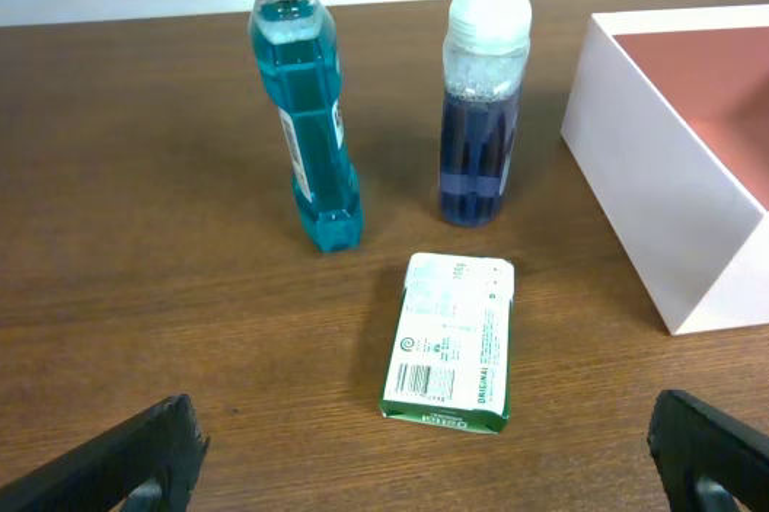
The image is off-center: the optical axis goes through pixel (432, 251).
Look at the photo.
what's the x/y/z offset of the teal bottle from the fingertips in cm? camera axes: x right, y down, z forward (-5.7, -12.7, 9.9)
